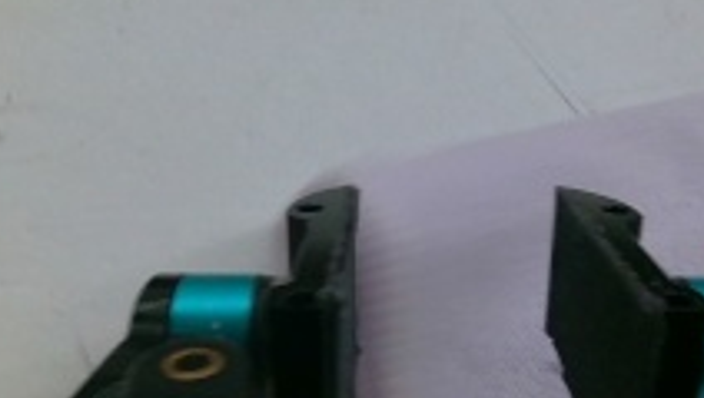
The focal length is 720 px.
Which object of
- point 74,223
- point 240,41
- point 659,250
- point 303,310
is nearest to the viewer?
point 303,310

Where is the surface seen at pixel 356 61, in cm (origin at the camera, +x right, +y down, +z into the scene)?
(0.2, -3.9, 20.8)

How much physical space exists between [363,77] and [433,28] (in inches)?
1.36

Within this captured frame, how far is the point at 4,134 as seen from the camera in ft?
0.564

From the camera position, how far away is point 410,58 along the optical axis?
8.37 inches

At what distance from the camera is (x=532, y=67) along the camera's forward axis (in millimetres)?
220

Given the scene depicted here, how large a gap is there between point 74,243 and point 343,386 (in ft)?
0.314

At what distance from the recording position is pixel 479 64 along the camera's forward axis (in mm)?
216

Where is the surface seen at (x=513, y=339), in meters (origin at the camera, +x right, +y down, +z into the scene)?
(0.036, 0.032, 0.160)

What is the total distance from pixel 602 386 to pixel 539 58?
0.503ft

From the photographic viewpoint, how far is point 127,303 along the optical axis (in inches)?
5.94

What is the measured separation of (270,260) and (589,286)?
8.5cm

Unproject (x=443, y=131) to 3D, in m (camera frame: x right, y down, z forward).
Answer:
(0.025, -0.019, 0.197)

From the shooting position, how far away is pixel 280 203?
0.173 meters

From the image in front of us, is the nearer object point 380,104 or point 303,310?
point 303,310

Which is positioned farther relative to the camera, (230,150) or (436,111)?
(436,111)

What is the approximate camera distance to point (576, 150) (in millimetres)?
201

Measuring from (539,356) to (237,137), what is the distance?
9.0 centimetres

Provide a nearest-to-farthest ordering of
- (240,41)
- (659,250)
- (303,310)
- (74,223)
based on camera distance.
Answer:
(303,310) < (74,223) < (659,250) < (240,41)

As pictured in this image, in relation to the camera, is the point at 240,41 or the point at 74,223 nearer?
the point at 74,223

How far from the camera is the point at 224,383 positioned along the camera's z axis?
0.222ft

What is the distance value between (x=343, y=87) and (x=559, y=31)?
0.081 meters

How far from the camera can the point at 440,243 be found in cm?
17.3
